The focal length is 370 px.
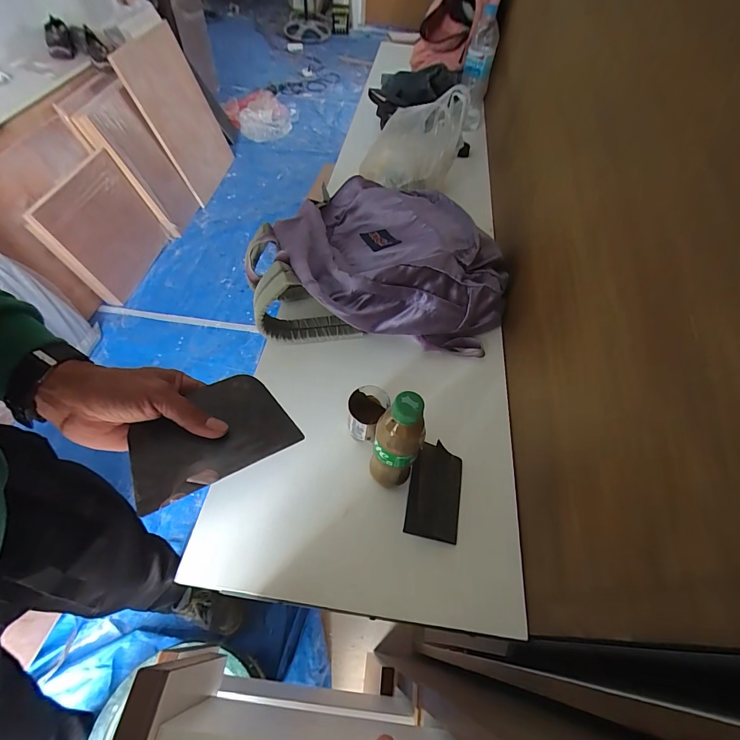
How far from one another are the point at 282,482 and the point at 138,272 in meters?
1.622

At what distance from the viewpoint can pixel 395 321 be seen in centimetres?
59.6

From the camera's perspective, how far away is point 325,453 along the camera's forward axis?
0.561m

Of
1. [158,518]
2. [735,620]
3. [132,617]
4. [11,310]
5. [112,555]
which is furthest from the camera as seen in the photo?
[158,518]

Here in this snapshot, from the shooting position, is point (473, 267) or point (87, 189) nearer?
point (473, 267)

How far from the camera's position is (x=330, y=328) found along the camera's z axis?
643 millimetres

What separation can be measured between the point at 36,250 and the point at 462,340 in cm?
172.8

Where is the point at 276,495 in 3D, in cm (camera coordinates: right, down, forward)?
(-13.4, 18.0, 53.6)

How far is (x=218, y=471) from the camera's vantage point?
1.084 ft

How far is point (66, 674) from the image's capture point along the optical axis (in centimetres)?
94.3

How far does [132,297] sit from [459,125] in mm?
1507

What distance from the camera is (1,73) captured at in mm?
1399

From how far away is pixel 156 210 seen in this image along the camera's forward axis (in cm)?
182.0

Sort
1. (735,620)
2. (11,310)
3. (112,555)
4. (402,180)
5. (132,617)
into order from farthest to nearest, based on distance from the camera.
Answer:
1. (132,617)
2. (402,180)
3. (112,555)
4. (11,310)
5. (735,620)

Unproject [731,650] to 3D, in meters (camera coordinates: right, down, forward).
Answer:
(0.199, 0.154, 0.205)

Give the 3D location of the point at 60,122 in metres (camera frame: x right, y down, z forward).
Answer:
(-1.226, -0.980, 1.478)

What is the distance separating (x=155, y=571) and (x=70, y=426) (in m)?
0.540

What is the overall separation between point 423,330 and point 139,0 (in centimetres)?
238.2

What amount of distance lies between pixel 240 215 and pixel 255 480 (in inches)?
76.88

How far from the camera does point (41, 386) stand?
0.304 meters

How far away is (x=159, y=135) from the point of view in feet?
5.908

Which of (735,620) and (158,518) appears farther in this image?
(158,518)

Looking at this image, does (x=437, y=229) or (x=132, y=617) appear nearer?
(x=437, y=229)
